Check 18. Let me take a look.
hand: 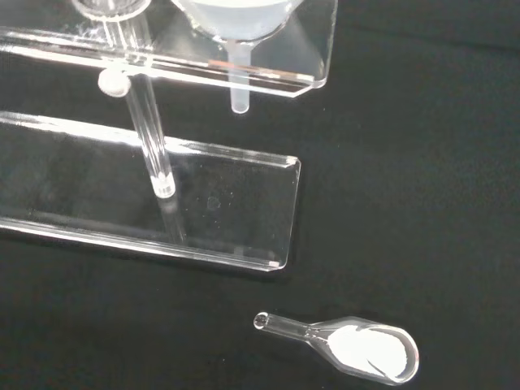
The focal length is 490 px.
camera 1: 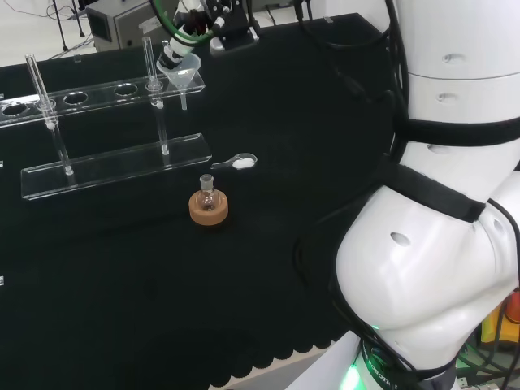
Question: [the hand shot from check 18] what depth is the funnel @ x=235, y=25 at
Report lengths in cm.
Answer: 19.2 centimeters.

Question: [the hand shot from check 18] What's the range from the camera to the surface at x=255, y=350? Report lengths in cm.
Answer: 32.8 centimeters.

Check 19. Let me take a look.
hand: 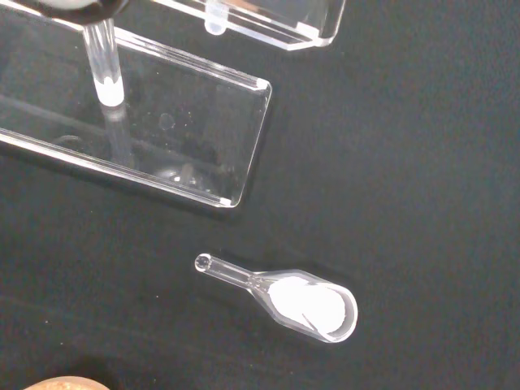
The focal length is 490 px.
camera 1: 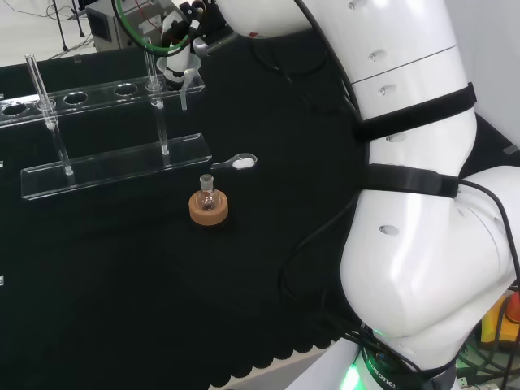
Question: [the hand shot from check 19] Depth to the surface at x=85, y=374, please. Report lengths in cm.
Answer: 28.6 centimeters.

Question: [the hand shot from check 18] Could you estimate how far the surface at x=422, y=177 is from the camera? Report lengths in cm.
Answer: 40.1 centimeters.

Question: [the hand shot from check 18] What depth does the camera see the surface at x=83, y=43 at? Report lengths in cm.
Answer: 20.9 centimeters.

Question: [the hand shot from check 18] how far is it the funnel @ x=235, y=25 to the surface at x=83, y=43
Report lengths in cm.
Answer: 6.7 centimeters.

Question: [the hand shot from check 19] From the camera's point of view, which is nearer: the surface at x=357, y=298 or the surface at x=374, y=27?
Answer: The surface at x=357, y=298.

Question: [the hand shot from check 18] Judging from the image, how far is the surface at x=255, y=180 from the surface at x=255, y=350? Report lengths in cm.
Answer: 13.1 centimeters.

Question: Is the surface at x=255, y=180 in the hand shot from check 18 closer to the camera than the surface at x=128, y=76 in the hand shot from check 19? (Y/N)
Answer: N.

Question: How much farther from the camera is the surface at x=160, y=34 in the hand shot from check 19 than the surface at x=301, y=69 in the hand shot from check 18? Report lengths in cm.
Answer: 14.5 centimeters.

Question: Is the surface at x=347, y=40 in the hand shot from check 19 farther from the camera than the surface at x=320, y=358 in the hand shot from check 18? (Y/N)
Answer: Y.

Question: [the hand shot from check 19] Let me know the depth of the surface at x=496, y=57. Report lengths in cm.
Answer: 40.5 centimeters.

